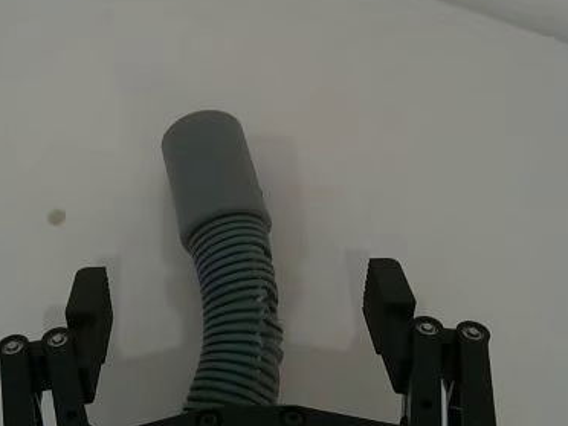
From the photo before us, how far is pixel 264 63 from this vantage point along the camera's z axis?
0.727 feet

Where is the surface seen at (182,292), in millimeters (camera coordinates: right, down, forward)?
(-31, 24, 177)

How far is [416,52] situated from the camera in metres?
0.230

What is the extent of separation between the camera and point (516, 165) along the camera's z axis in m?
0.208

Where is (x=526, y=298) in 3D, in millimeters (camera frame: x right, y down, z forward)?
(71, 25, 185)

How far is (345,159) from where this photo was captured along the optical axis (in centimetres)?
20.4

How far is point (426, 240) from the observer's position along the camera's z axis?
0.629 feet

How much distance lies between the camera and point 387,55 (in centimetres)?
22.8

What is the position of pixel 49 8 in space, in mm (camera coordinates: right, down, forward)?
(-93, -81, 227)

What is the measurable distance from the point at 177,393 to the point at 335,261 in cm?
6.1

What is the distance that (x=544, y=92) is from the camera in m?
0.226

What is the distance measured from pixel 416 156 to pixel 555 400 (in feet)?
0.275

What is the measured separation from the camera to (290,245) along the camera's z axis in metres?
0.189

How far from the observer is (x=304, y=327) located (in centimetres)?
17.8

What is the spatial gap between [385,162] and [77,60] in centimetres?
11.8

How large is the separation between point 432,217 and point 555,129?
60mm

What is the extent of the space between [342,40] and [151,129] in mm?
81

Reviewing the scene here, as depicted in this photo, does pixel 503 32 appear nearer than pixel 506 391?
No
